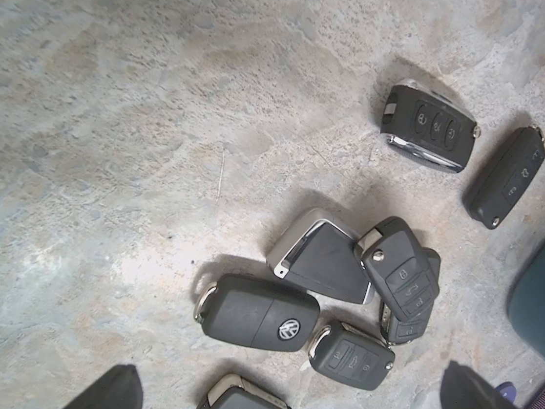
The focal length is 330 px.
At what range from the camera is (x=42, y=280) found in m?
0.14

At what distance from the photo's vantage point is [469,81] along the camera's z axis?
0.18 metres

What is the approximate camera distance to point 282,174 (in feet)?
0.54

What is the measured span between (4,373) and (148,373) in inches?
2.37

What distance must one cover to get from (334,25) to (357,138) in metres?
0.05

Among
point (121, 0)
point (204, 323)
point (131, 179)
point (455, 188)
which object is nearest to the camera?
point (121, 0)

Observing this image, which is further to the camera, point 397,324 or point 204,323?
point 397,324

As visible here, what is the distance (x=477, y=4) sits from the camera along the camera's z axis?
6.57 inches

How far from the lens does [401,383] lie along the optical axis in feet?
0.86

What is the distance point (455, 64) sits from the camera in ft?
0.58

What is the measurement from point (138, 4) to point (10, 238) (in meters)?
0.10

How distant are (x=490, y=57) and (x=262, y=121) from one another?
14.4 cm

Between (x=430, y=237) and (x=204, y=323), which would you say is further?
(x=430, y=237)

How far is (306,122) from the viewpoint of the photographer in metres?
0.16

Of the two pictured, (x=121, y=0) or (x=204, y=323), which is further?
(x=204, y=323)

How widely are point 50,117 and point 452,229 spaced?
0.768ft

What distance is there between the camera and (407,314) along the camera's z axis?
0.622ft

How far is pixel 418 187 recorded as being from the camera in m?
0.20

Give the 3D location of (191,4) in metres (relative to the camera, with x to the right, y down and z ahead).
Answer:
(-0.031, -0.073, 0.126)

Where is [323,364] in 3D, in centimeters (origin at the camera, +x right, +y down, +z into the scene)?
(3.2, 9.1, 20.1)

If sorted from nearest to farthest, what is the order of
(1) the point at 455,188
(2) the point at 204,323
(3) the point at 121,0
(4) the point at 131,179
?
(3) the point at 121,0
(4) the point at 131,179
(2) the point at 204,323
(1) the point at 455,188

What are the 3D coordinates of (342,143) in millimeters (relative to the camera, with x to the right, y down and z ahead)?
(37, -30, 170)

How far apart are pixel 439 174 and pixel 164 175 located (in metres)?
0.16
